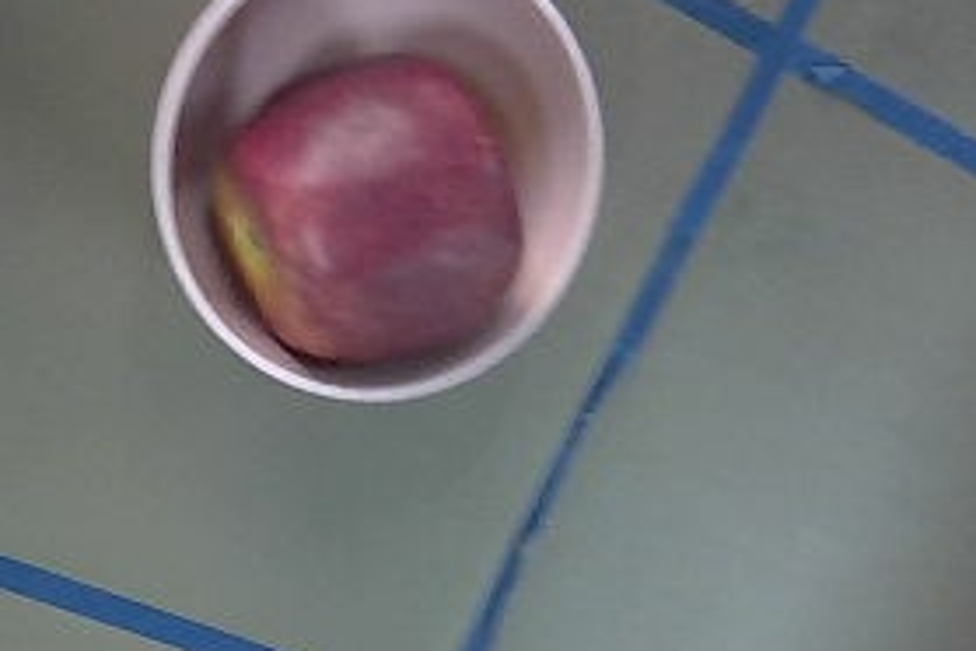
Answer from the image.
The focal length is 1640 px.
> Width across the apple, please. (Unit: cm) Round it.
8 centimetres
